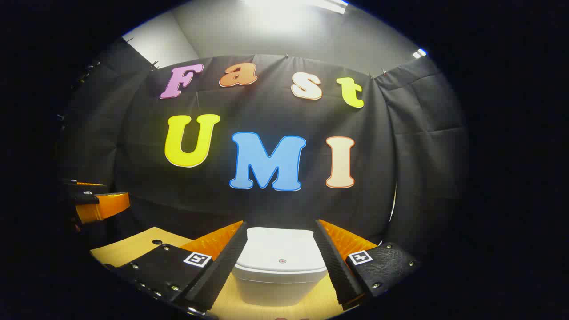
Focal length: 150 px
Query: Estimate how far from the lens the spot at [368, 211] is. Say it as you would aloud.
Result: twenty-seven inches
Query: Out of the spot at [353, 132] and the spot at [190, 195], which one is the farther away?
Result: the spot at [353, 132]
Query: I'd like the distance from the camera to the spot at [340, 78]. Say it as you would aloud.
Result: twenty-seven inches
